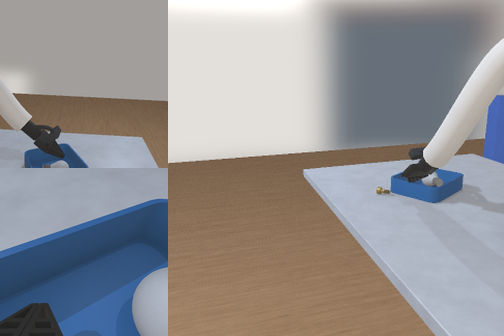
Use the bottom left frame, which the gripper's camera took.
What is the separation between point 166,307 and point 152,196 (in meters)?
0.194

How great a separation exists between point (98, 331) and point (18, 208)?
0.542 feet

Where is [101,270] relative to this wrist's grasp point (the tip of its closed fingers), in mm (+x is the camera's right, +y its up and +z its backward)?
(41, 19, -44)

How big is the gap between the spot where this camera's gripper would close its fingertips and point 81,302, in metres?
0.035

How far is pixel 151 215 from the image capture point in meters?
0.127

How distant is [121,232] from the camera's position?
124 millimetres

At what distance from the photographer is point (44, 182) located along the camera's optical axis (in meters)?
0.222

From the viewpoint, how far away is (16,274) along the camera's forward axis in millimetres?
95

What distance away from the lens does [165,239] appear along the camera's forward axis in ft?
0.462

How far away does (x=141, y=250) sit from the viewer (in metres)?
0.142

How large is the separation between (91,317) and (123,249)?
7.2cm

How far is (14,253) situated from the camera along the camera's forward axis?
8.1 centimetres

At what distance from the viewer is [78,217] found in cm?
17.4

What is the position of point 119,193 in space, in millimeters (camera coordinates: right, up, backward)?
(53, 88, -211)

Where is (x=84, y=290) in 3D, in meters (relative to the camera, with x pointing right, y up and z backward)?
(0.001, -0.031, -0.115)

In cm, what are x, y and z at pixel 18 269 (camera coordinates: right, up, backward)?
(-4.2, -1.2, -9.3)

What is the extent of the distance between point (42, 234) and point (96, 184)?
0.130m

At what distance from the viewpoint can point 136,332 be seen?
97 mm

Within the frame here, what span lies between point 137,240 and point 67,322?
0.346ft

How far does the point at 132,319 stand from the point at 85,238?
0.224ft
